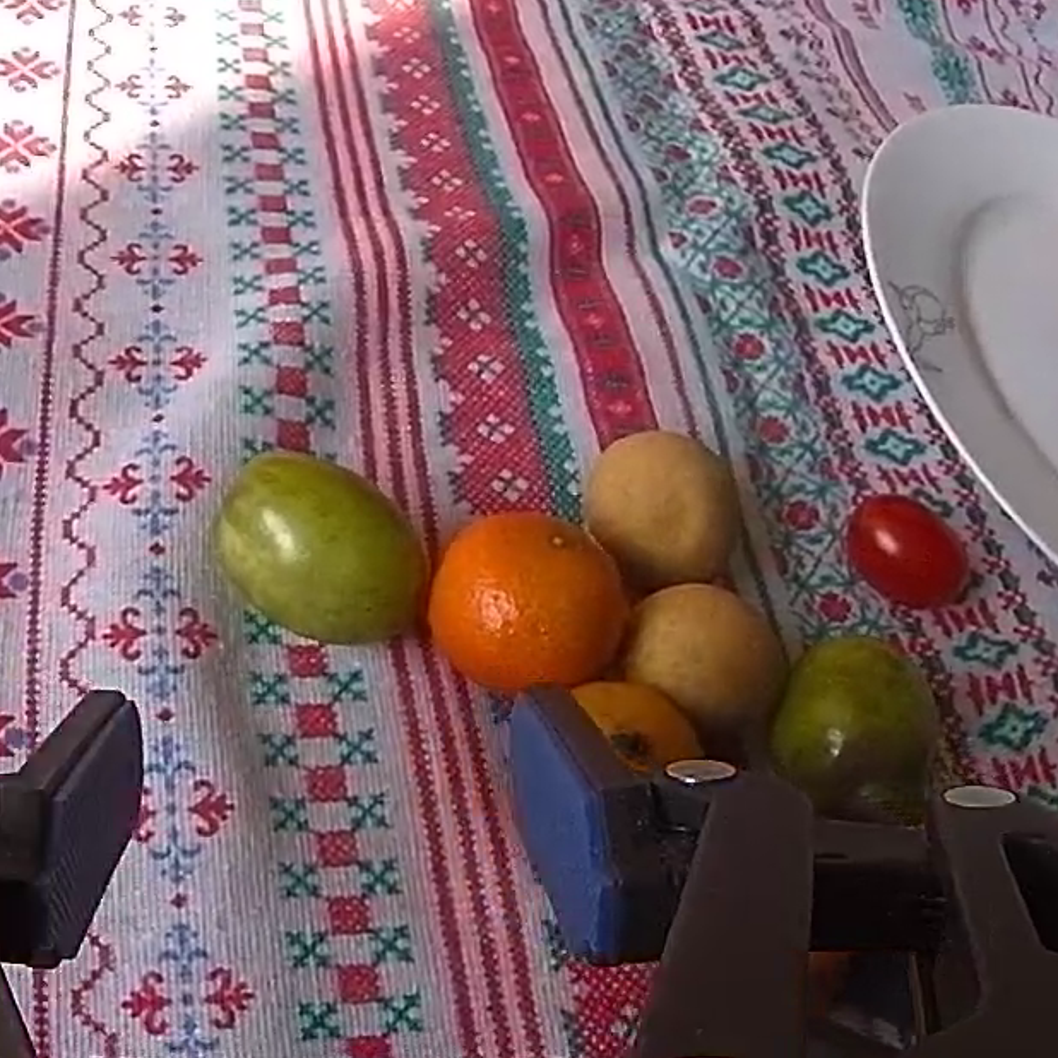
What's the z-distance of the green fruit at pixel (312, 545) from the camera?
Around 7.9 inches.
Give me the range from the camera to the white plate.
Around 11.5 inches.
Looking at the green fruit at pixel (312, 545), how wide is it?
Around 1.4 inches.
